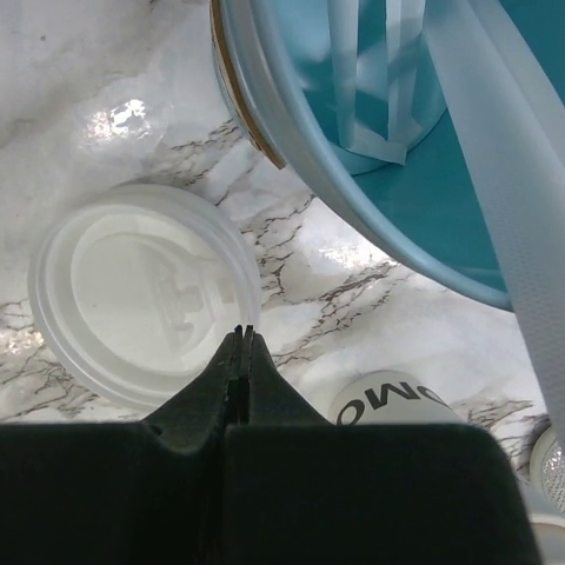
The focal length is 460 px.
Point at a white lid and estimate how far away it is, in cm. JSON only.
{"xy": [145, 277], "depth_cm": 20.4}
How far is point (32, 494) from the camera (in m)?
0.031
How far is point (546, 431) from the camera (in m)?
0.271
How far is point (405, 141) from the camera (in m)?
0.192
